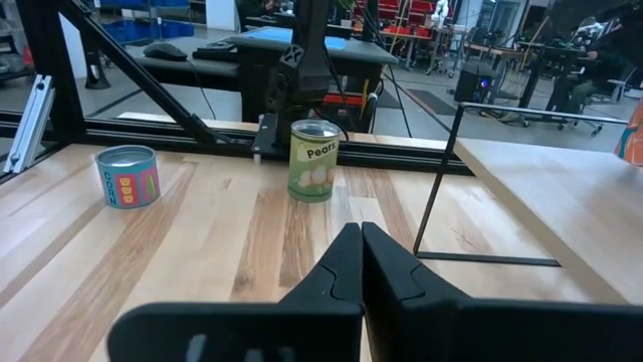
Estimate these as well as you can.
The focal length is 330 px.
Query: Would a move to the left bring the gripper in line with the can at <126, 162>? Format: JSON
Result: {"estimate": true}
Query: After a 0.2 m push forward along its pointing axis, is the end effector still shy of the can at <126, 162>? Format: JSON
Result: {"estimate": true}
